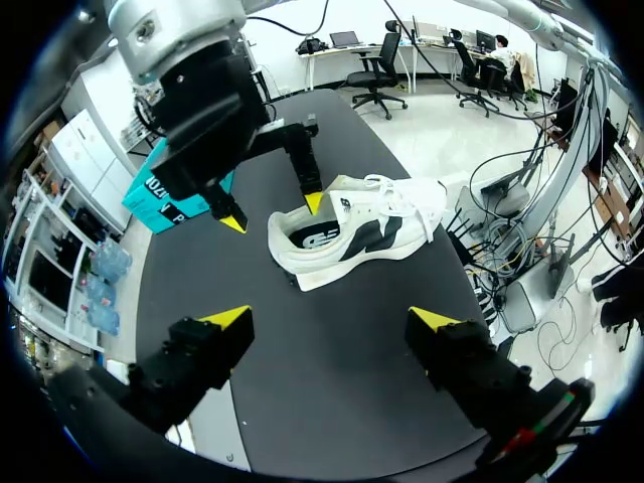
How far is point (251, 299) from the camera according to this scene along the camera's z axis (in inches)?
12.65

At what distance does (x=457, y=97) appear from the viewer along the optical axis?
210.7cm

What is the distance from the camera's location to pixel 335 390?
0.226m

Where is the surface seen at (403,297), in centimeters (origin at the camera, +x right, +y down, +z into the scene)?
(10.9, 8.6, 28.0)

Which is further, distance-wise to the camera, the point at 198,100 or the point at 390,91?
the point at 390,91

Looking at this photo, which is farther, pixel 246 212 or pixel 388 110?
pixel 388 110

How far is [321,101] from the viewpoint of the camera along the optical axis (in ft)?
2.340

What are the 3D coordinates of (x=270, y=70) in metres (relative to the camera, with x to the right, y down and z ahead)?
(-0.815, -2.407, 2.302)

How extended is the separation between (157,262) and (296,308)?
40.8 centimetres

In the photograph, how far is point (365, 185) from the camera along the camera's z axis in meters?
0.274

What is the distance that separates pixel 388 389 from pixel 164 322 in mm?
433

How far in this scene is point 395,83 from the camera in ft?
5.688

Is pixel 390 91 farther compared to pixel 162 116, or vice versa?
pixel 390 91

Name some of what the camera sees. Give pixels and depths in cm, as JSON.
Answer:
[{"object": "teal box", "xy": [159, 196], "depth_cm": 38.1}, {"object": "shoe", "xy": [362, 226], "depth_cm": 26.0}]

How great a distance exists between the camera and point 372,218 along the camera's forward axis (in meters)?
0.263

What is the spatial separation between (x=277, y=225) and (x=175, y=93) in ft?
0.630

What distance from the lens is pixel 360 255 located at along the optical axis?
11.78 inches

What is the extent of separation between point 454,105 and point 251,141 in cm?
303.9
